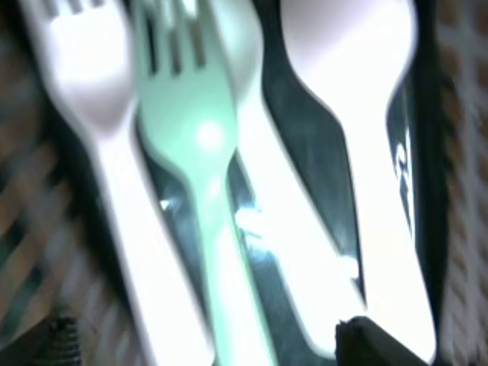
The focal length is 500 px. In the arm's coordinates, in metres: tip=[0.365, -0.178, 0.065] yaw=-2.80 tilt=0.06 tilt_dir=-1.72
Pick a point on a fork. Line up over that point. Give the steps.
Fork: at (72, 6)
Spot straight below the gripper: (190, 196)
Error right in the image ≈ -0.032 m
Error up in the image ≈ 0.056 m
Image right, in the arm's axes = (cos(yaw), sin(yaw)) = (cos(-2.80), sin(-2.80)) = (-0.942, -0.335)
Image up, in the arm's axes = (-sin(yaw), cos(yaw)) = (0.335, -0.942)
Move = error right * image right + error up * image up = -0.032 * (-0.942, -0.335) + 0.056 * (0.335, -0.942) = (0.049, -0.042) m
Goal = tip + move = (0.365, -0.178) + (0.049, -0.042) = (0.414, -0.220) m
Distance to move = sqrt(0.049^2 + (-0.042)^2) = 0.065 m
Lined up before the move (within 0.02 m)? 0.065 >= 0.02, so no
